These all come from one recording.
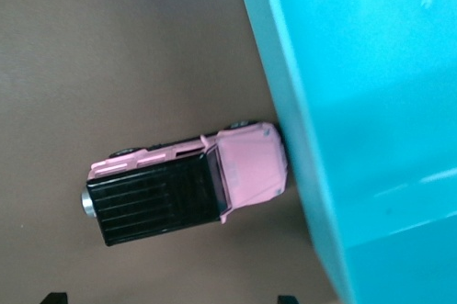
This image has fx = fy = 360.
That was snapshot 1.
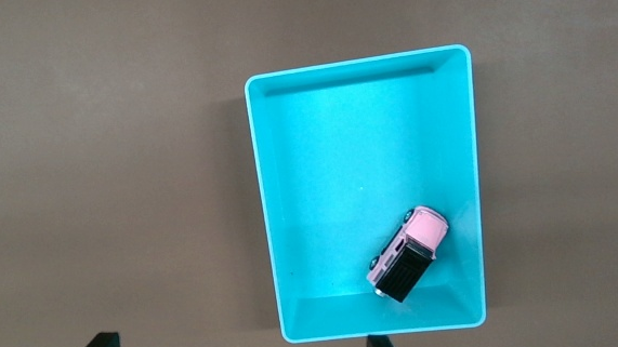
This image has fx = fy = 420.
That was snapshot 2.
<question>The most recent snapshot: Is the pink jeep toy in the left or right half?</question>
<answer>Right.</answer>
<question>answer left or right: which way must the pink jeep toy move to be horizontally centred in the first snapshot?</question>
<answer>Right.</answer>
